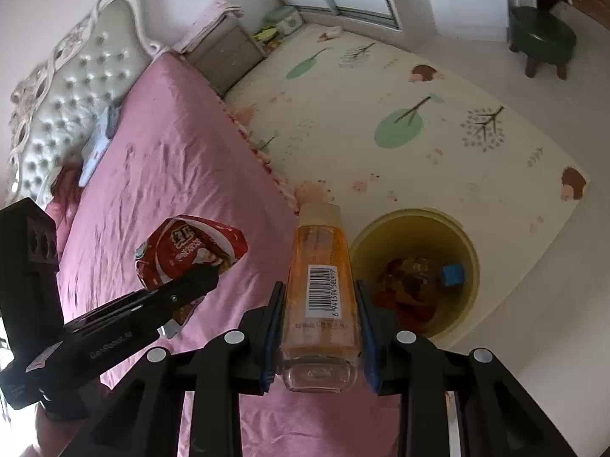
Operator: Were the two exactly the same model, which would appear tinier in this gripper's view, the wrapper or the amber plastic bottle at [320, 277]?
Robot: the wrapper
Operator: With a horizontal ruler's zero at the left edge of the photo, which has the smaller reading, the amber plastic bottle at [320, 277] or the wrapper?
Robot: the wrapper
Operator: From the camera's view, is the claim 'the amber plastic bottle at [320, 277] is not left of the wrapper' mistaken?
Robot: no
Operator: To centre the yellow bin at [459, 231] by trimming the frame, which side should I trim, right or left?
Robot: left
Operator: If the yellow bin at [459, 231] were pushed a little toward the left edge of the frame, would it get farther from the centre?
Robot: no
